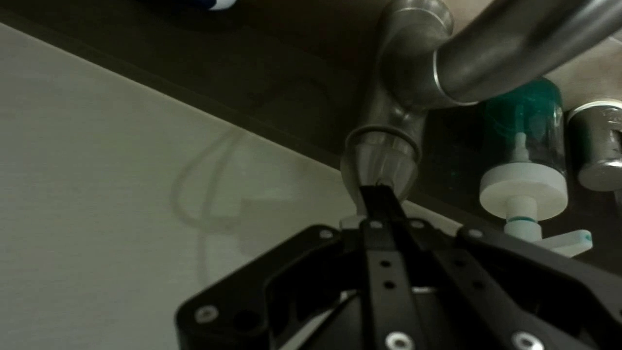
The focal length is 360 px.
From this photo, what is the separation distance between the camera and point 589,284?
0.095m

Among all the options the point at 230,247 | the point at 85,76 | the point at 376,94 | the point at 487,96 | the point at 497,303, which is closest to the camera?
the point at 497,303

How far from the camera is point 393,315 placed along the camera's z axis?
0.076m

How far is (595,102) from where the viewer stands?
313mm

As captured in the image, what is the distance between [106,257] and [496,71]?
10.90 inches

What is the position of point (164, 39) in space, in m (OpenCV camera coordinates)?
(-0.139, -0.127, 0.331)

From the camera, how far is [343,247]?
0.122 m

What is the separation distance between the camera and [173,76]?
324mm

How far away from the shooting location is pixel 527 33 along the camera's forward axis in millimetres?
106

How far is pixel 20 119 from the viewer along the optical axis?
287 mm

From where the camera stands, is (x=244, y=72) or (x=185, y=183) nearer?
(x=185, y=183)

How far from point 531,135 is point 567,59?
209 millimetres

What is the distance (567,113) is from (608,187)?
7.5cm

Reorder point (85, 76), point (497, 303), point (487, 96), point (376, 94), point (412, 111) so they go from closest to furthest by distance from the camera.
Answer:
point (497, 303)
point (487, 96)
point (412, 111)
point (376, 94)
point (85, 76)

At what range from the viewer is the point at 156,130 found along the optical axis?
1.024ft

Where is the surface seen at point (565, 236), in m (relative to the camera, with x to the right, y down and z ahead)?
(0.154, 0.037, 0.218)

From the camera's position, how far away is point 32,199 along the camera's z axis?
0.878ft

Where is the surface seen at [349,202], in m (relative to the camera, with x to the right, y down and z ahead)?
(0.034, 0.025, 0.333)

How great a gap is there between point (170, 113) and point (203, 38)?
0.081m

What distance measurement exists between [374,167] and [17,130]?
28.3 centimetres

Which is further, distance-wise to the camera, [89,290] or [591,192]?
[591,192]

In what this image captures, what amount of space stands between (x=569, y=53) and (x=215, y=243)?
257 millimetres

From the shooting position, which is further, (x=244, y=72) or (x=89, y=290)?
(x=244, y=72)
